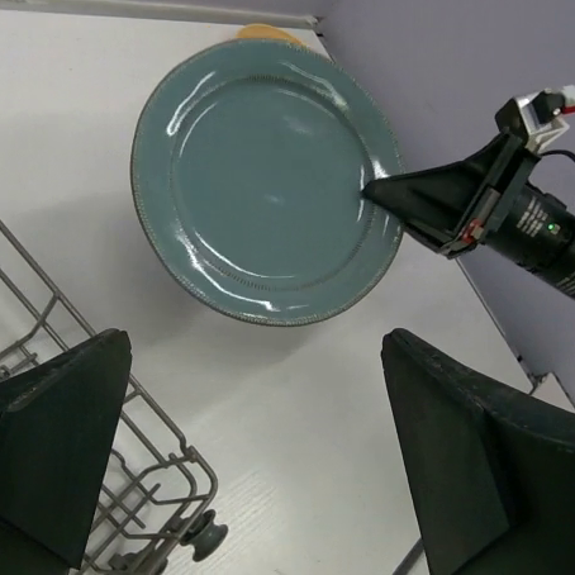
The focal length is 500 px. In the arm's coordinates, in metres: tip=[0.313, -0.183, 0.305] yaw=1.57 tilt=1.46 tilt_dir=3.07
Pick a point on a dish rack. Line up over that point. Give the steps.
Dish rack: at (153, 511)
Spot straight below the gripper: (54, 478)
Error right in the image ≈ 0.080 m
Error up in the image ≈ -0.016 m
Image right, in the arm's axes = (cos(yaw), sin(yaw)) = (cos(1.57), sin(1.57)) = (0.001, 1.000)
Image up, in the arm's axes = (-sin(yaw), cos(yaw)) = (-1.000, 0.001)
Move = error right × image right + error up × image up = 0.080 × (0.001, 1.000) + (-0.016) × (-1.000, 0.001) = (0.016, 0.080) m
New position = tip + move = (0.313, -0.183) + (0.016, 0.080) = (0.329, -0.103) m
Distance to move = √(0.016² + 0.080²) = 0.082 m
Lined up already (within 0.02 m)? 0.082 ≥ 0.02, so no
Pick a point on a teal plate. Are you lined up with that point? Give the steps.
Teal plate: at (261, 143)
Spot straight below the gripper: (54, 478)
Error right in the image ≈ 0.063 m
Error up in the image ≈ 0.212 m
Image right, in the arm's axes = (cos(yaw), sin(yaw)) = (cos(1.57), sin(1.57)) = (0.001, 1.000)
Image up, in the arm's axes = (-sin(yaw), cos(yaw)) = (-1.000, 0.001)
Move = error right × image right + error up × image up = 0.063 × (0.001, 1.000) + 0.212 × (-1.000, 0.001) = (-0.212, 0.063) m
New position = tip + move = (0.313, -0.183) + (-0.212, 0.063) = (0.101, -0.120) m
Distance to move = √((-0.212)² + 0.063²) = 0.221 m
Lined up (within 0.02 m)? 0.221 ≥ 0.02, so no
